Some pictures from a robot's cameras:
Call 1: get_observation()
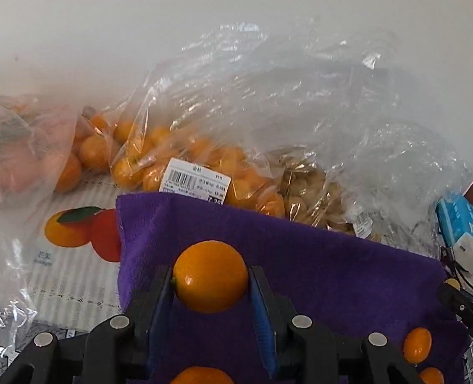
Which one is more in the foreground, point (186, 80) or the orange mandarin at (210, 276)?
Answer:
the orange mandarin at (210, 276)
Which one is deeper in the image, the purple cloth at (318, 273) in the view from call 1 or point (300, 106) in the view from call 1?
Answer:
point (300, 106) in the view from call 1
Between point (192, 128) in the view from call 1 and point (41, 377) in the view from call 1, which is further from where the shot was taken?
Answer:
point (192, 128) in the view from call 1
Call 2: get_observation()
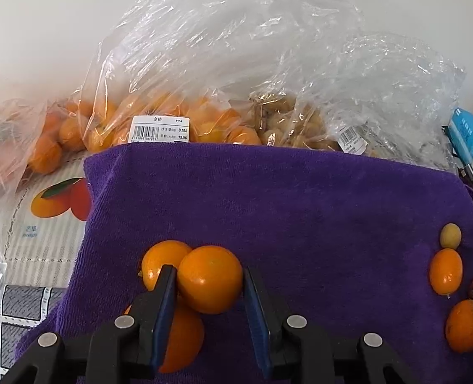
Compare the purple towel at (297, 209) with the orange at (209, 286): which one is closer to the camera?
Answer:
the orange
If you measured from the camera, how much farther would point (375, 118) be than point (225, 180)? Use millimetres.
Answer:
39 millimeters
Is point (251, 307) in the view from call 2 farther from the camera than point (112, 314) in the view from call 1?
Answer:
no
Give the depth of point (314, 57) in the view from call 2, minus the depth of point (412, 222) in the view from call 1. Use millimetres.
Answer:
-77 millimeters
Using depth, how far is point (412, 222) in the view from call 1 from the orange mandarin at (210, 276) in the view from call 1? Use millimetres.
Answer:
344 millimeters
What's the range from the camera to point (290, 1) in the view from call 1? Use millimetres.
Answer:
208 millimeters
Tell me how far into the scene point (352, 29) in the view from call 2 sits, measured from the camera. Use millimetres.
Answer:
224 millimeters
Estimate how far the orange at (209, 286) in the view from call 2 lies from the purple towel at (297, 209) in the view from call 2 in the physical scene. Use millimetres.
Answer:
115 millimeters
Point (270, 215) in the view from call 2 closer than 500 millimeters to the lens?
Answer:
yes
